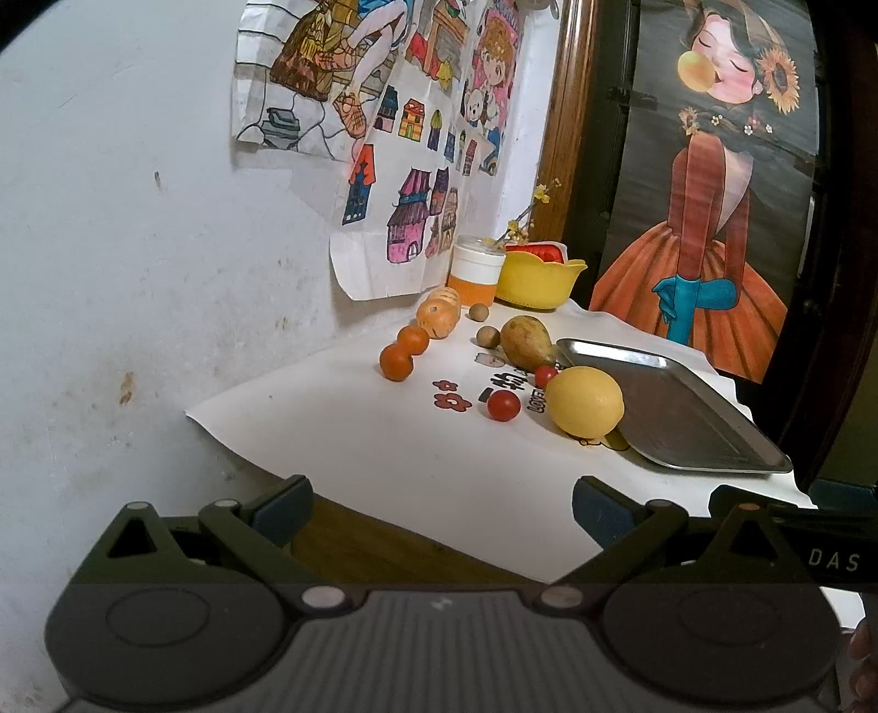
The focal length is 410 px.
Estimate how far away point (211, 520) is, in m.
0.08
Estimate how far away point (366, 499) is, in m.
0.20
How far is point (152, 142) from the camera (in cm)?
14.9
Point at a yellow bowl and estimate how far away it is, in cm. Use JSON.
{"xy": [532, 283], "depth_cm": 66.4}
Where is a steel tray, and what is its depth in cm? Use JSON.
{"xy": [678, 422], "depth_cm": 37.1}
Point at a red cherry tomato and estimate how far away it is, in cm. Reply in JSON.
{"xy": [504, 405], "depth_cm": 30.6}
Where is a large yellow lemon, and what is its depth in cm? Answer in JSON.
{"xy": [583, 399], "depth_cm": 29.0}
